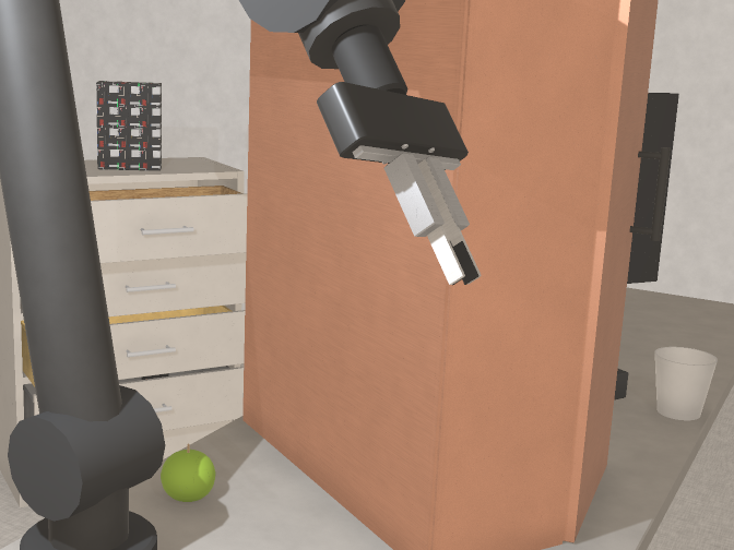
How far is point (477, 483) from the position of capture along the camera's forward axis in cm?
106.2

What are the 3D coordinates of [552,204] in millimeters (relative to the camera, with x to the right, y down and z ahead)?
(183, -70, 1026)

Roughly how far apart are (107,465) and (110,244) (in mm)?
1411

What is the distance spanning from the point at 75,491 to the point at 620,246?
2.136 feet

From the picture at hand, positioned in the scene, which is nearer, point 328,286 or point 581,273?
point 581,273

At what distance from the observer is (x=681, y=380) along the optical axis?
151.4 centimetres

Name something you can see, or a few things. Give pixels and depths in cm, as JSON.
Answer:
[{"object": "cup", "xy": [683, 381], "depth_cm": 151.3}]

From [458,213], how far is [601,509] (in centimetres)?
59.7

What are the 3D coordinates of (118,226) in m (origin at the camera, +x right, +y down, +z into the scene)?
(-0.560, -0.110, 2.318)

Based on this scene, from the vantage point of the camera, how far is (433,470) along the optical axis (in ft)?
3.387

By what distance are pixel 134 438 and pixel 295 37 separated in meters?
0.508

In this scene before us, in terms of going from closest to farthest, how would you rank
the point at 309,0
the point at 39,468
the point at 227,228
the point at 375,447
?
the point at 309,0
the point at 39,468
the point at 375,447
the point at 227,228

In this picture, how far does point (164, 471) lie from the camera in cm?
117.9

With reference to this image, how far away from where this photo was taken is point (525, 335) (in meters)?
1.048

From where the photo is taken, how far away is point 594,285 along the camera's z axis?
107.7cm

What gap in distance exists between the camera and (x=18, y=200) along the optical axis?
946 millimetres

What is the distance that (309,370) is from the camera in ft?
4.113

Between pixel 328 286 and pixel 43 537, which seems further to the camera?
pixel 328 286
